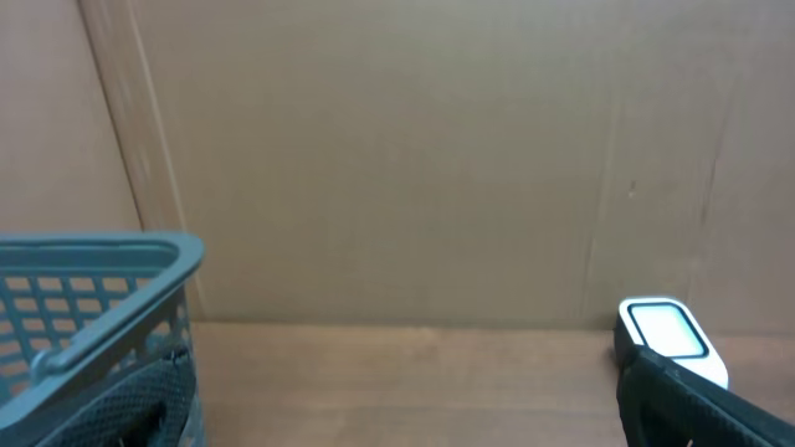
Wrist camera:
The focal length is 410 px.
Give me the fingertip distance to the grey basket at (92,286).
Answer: The gap is 41.6 cm.
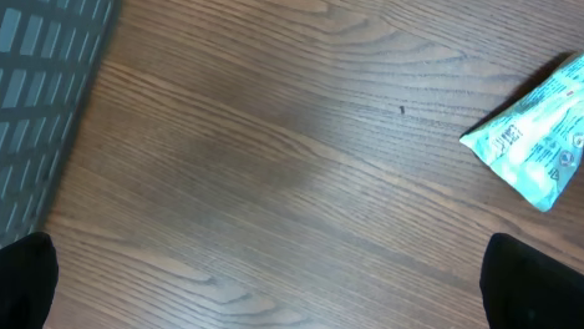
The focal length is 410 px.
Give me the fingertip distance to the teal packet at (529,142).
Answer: The gap is 33.3 cm.
